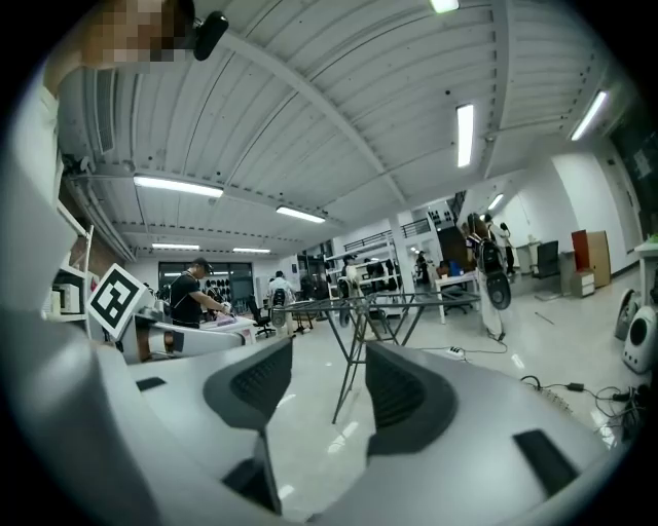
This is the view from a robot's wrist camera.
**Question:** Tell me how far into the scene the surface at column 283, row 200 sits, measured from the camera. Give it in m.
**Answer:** 2.988 metres

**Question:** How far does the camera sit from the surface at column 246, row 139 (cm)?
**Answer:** 142.6 centimetres

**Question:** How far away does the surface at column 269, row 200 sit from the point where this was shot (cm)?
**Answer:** 273.4 centimetres

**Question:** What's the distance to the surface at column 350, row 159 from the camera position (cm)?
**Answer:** 214.9 centimetres

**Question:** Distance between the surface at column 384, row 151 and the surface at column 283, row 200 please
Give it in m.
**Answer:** 2.106 metres

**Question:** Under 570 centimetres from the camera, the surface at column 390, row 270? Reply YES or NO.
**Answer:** YES

